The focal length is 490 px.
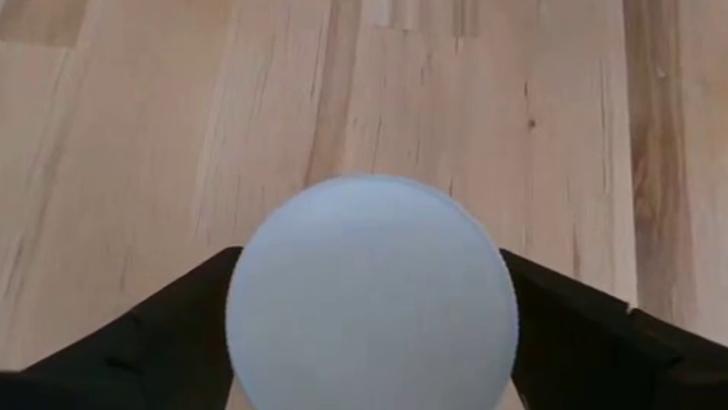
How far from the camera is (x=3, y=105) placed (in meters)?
0.149

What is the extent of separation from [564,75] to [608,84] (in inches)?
0.56

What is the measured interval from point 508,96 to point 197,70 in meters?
0.101

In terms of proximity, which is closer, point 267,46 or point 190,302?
point 190,302

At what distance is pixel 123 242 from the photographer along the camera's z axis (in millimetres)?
141

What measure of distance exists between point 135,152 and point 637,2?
6.85 inches

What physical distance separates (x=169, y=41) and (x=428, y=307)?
13.2cm

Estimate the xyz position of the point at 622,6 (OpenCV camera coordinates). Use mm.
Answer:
(87, -67, 169)

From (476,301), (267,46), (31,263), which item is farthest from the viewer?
(267,46)

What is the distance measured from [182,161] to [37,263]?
0.169ft

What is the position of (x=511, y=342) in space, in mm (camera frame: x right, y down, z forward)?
(22, 21, 77)

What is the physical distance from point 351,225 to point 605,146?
11.3 cm

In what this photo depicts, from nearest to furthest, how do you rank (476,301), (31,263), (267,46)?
(476,301) < (31,263) < (267,46)

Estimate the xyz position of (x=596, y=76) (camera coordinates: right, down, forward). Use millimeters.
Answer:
(75, -42, 162)

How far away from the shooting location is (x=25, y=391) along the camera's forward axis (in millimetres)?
38

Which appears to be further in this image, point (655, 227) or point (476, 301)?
point (655, 227)

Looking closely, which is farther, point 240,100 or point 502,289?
point 240,100

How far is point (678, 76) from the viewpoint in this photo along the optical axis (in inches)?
6.44

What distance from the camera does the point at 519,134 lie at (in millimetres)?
156

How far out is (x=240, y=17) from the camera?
0.529 ft

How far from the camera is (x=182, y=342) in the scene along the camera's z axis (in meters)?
0.069

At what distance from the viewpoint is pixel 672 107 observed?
161 millimetres

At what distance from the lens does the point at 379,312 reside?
0.243ft
